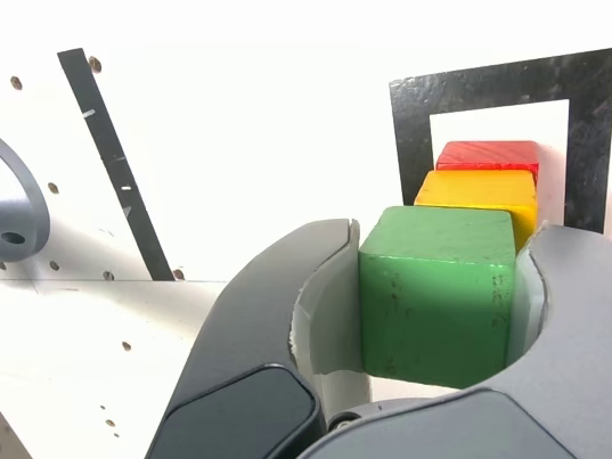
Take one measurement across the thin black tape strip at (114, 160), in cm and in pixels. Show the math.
True size ≈ 14.8 cm
Edges: (69, 51), (163, 279)
Apparent size = √((163 - 69)² + (279 - 51)²) = 247 px
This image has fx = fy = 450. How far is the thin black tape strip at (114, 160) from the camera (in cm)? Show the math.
Distance = focal length × true size / apparent size = 450 × 14.8 / 247 = 27.0 cm
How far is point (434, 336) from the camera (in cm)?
11.1
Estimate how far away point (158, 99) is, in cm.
24.9
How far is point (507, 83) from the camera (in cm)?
19.7
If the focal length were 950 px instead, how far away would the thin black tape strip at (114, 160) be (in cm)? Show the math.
Distance = focal length × true size / apparent size = 950 × 14.8 / 247 = 56.9 cm
